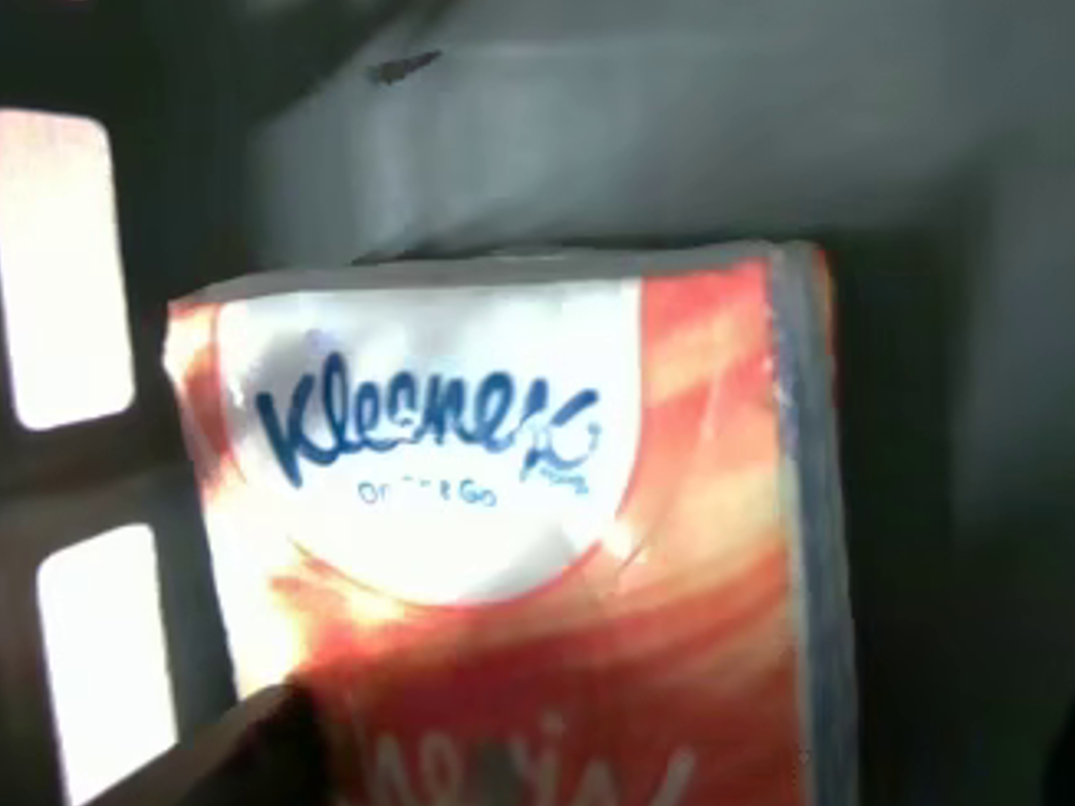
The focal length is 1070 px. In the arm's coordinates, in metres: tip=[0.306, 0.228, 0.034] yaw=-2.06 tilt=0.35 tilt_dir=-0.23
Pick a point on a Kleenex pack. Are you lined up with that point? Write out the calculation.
Kleenex pack: at (537, 597)
Where the gripper would land: (664, 748)
Offset right in the image ~ -0.008 m
Offset up in the image ~ 0.019 m
Image right, in the arm's axes = (cos(yaw), sin(yaw)) = (cos(-2.06), sin(-2.06)) = (-0.470, -0.883)
Image up, in the arm's axes = (-sin(yaw), cos(yaw)) = (0.883, -0.470)
Move = offset right * image right + offset up * image up = -0.008 * (-0.470, -0.883) + 0.019 * (0.883, -0.470) = (0.021, -0.002) m
Goal = tip + move = (0.306, 0.228) + (0.021, -0.002) = (0.327, 0.226) m
Distance to move = sqrt(0.021**2 + (-0.002)**2) = 0.021 m
Lined up (within 0.02 m)? 0.021 >= 0.02, so no
